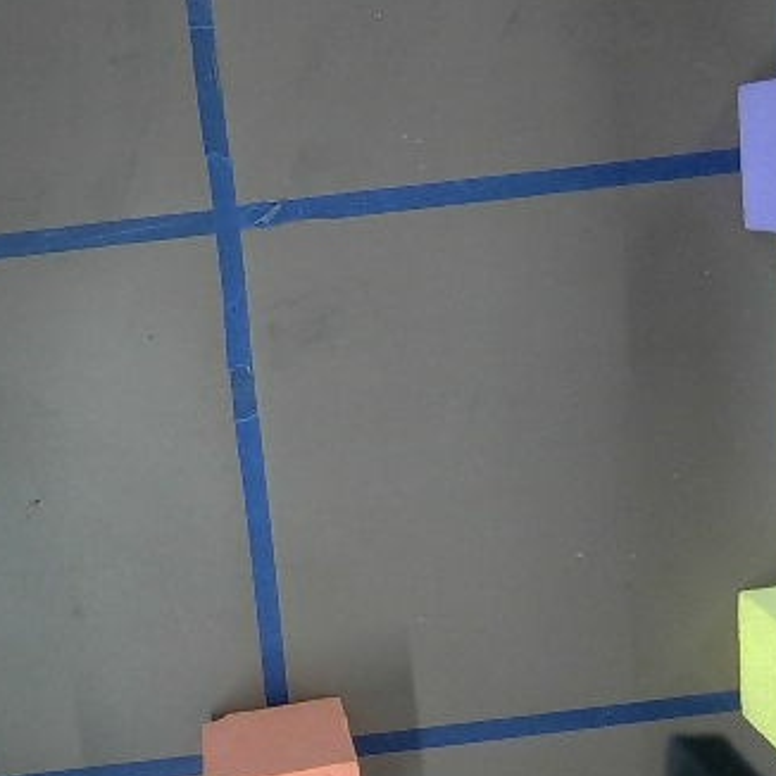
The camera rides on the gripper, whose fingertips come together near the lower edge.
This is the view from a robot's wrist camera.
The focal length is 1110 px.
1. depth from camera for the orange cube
44.0cm
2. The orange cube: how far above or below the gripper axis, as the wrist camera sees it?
13.1cm down
